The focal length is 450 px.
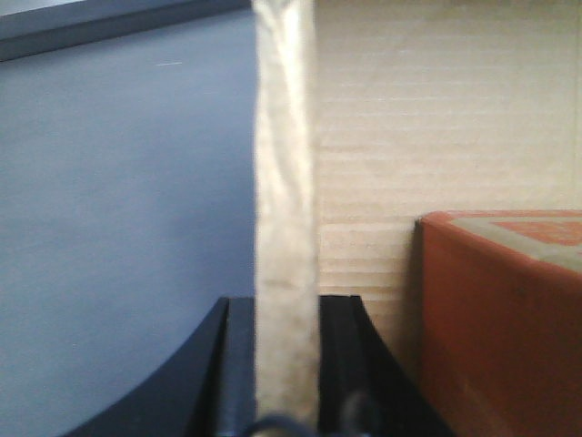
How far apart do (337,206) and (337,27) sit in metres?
0.080

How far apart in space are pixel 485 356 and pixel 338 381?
82 mm

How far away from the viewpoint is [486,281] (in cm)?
13.2

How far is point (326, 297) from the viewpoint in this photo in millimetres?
105

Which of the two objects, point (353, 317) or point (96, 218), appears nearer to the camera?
point (353, 317)

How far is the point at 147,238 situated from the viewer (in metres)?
0.524

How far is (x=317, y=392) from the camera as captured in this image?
0.249 feet

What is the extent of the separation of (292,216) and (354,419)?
33 millimetres

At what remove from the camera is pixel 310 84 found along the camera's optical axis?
0.259ft

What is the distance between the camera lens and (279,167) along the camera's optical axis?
78 mm

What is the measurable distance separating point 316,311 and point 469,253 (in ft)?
0.271

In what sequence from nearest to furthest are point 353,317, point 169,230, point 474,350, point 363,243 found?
point 353,317, point 474,350, point 363,243, point 169,230

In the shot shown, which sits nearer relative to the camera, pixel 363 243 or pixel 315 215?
pixel 315 215

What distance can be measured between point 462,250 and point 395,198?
77 mm

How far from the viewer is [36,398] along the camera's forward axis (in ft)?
1.312

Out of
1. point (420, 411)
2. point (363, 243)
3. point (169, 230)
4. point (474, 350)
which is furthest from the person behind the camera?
point (169, 230)

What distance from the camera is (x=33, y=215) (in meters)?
0.543

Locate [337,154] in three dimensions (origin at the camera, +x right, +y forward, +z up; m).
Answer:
(0.027, 0.208, 0.020)

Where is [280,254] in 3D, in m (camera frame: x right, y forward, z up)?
(0.000, 0.077, -0.010)

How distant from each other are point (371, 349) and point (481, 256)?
0.214 feet

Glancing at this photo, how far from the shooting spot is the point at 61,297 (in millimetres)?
466

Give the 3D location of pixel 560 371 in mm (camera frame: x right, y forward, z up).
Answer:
(62, 100, -38)

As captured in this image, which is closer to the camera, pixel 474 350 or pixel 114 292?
pixel 474 350
